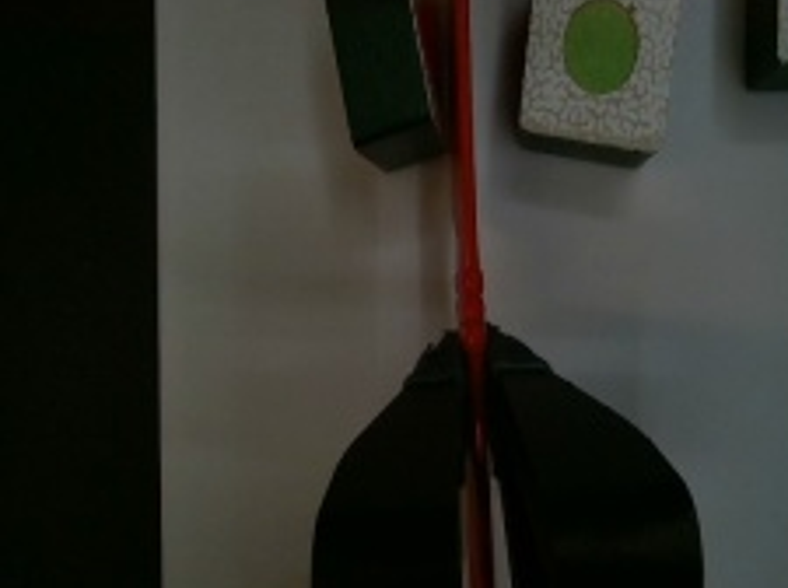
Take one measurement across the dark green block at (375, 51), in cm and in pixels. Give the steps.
True size ~ 2.1 cm
Opposite edges: (336, 59), (422, 43)
Apparent size = sqrt((422 - 336)**2 + (59 - 43)**2) = 87 px
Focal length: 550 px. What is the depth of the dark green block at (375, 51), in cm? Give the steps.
Depth = focal length * true size / apparent size = 550 * 2.1 / 87 = 13.3 cm
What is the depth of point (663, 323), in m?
0.15
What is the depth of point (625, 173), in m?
0.15
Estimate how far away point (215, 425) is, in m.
0.17
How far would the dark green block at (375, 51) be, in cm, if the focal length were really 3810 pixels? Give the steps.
Depth = focal length * true size / apparent size = 3810 * 2.1 / 87 = 92.0 cm
